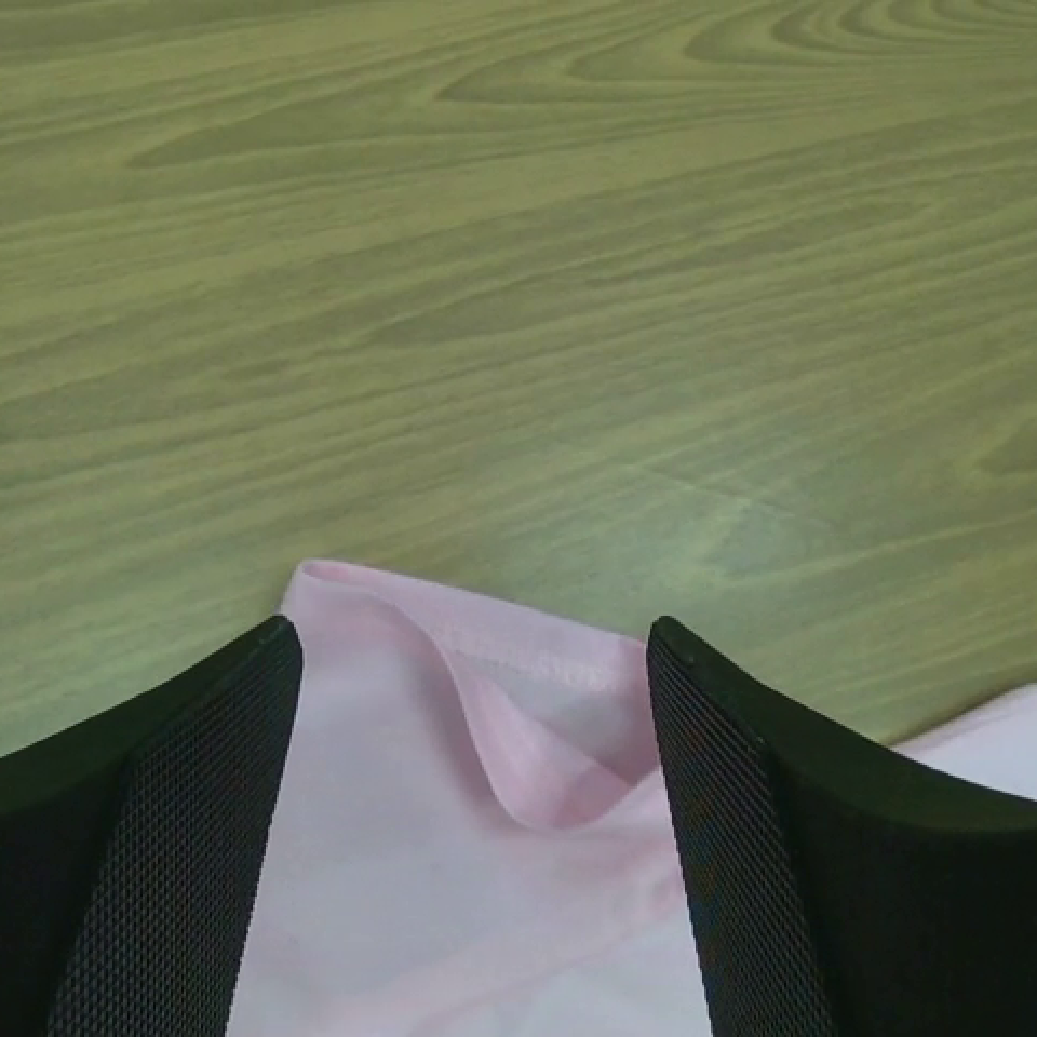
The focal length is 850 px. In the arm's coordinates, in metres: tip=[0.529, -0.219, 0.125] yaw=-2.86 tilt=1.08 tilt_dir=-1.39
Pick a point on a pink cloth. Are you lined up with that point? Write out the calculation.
Pink cloth: pixel (472, 880)
Going straight down, the gripper lands at: (417, 660)
Gap right in the picture ≈ 0.016 m
Gap up in the picture ≈ -0.062 m
Picture right, in the arm's axes = (cos(yaw), sin(yaw)) = (cos(-2.86), sin(-2.86)) = (-0.961, -0.278)
Picture up, in the arm's axes = (-sin(yaw), cos(yaw)) = (0.278, -0.961)
Move = gap right × picture right + gap up × picture up = 0.016 × (-0.961, -0.278) + (-0.062) × (0.278, -0.961) = (-0.033, 0.055) m
Target = tip + move = (0.529, -0.219) + (-0.033, 0.055) = (0.496, -0.164) m
Distance to move = √((-0.033)² + 0.055²) = 0.064 m
Lined up (within 0.02 m)? 0.064 ≥ 0.02, so no
